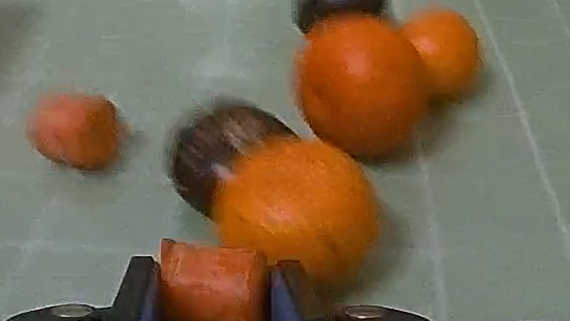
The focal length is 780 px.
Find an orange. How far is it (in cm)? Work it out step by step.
Pixel: (363, 81)
Edges: (300, 50), (422, 116)
Span in pixels = sqrt((422 - 300)**2 + (116 - 50)**2) = 139 px
Real span ~ 4.0 cm
Distance from the camera = focal length * real span / span in pixels = 780 * 4.0 / 139 = 22.4 cm
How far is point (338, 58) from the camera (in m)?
0.218
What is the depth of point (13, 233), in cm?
21.4
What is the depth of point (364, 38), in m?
0.219
